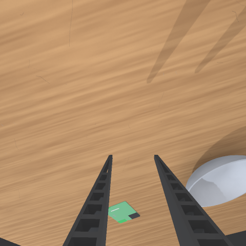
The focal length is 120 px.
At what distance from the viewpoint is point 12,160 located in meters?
0.154

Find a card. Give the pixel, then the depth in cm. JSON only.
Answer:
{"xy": [122, 212], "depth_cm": 27.0}

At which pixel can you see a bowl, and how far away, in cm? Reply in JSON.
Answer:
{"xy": [225, 179], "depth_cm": 24.4}

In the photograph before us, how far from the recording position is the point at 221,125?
0.177 meters

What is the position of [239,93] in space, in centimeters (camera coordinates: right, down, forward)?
(13.6, -3.5, 15.3)

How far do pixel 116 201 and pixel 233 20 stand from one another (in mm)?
296

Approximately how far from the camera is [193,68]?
0.128 metres

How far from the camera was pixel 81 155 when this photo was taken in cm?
16.7

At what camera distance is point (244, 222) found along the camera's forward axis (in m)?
0.428

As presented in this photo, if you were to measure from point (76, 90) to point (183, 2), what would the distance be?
0.376 feet

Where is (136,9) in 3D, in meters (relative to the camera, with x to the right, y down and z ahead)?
(0.010, -0.088, 0.096)

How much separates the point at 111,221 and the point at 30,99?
0.309 meters

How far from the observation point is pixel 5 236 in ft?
0.847

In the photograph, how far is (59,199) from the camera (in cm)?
21.4

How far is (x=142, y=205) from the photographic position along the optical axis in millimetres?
268

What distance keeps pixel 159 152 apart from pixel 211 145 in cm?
8.2
